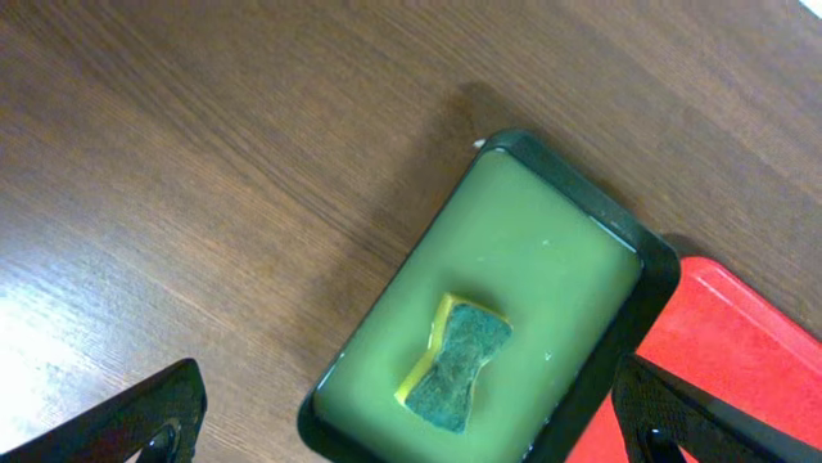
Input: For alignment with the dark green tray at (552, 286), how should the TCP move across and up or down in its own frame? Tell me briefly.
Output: It's 11.7 cm to the right and 12.0 cm down.
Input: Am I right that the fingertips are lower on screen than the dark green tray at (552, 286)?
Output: Yes.
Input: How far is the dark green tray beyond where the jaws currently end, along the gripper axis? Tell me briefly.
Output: 22.0 cm.
